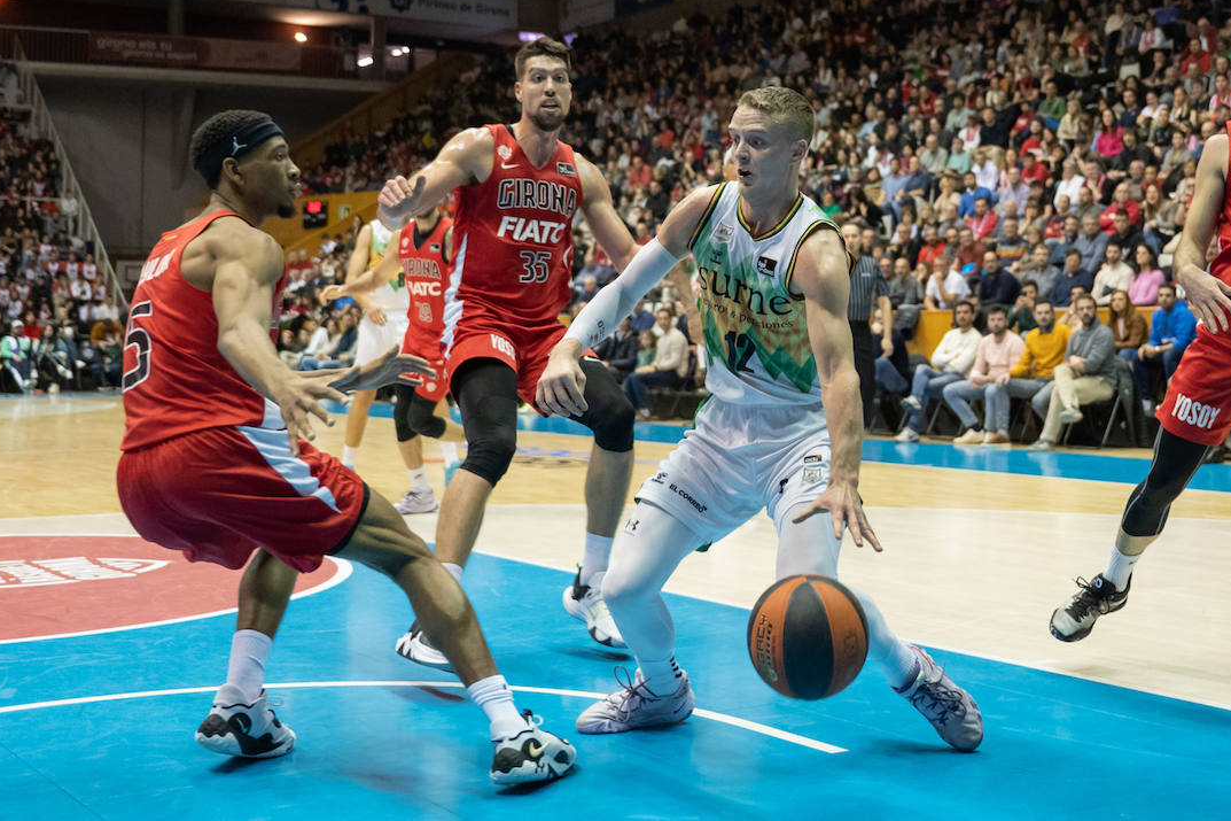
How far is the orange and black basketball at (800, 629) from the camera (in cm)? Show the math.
Endpoints: (807, 574), (807, 700)
True size ≈ 31.1 cm
Apparent size = 700 - 574 = 126 px
Focal length ≈ 1410 px
Distance from the camera = focal length · true size / apparent size = 1410 · 31.1 / 126 = 348.0 cm
